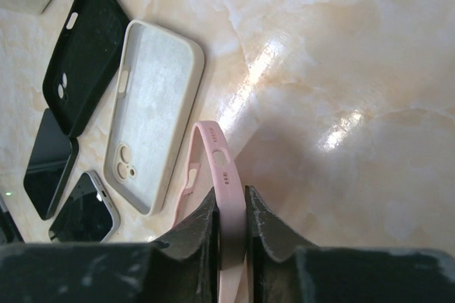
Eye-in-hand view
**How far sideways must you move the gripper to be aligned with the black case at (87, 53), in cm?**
14 cm to the left

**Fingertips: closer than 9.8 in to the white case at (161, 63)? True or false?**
true

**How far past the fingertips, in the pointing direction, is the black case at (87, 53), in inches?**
6 in

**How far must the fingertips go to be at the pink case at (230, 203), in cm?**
4 cm

